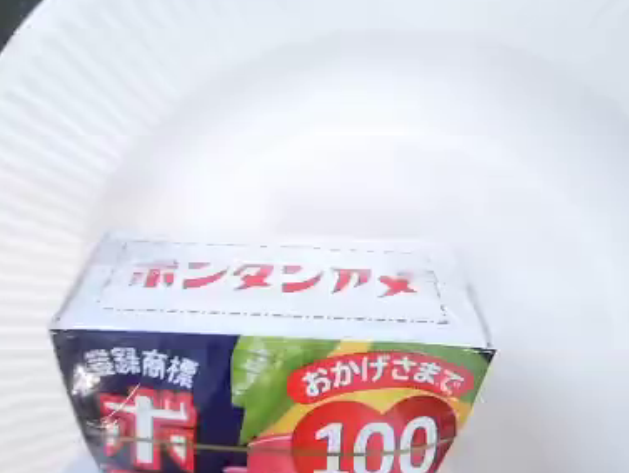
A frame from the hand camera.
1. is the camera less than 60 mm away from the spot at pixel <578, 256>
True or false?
false
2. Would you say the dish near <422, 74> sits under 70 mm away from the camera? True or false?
false
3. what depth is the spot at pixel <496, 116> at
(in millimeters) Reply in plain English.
The camera is 140 mm from the spot at pixel <496, 116>.
